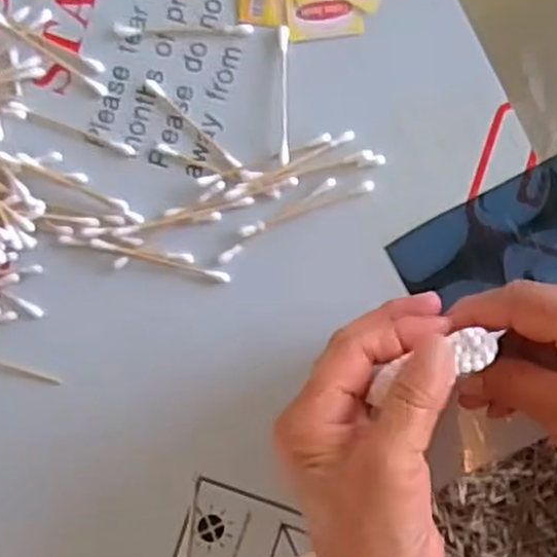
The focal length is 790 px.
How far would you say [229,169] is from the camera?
1.409 ft

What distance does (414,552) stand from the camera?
0.291 metres

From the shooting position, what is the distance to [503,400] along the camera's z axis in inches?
12.83

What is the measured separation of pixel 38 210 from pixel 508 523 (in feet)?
1.792

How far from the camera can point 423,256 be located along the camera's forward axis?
400 mm

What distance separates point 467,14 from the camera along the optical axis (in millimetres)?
403

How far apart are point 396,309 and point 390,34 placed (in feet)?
0.505

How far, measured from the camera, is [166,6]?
450 millimetres

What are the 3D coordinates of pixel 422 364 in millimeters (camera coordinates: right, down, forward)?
(58, 34, 307)

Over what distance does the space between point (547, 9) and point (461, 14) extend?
0.044m

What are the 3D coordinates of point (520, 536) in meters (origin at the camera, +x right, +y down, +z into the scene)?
(0.244, 0.262, 0.750)

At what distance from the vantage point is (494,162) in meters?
0.394

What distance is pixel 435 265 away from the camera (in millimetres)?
397

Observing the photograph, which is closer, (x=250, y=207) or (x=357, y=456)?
(x=357, y=456)

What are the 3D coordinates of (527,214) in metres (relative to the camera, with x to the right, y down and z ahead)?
(0.127, -0.033, 0.385)

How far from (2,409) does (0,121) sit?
0.153 meters

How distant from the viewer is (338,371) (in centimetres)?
32.4

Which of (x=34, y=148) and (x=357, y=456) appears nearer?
(x=357, y=456)

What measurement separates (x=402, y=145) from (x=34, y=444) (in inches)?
9.92

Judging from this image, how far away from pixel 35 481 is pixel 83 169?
0.553ft
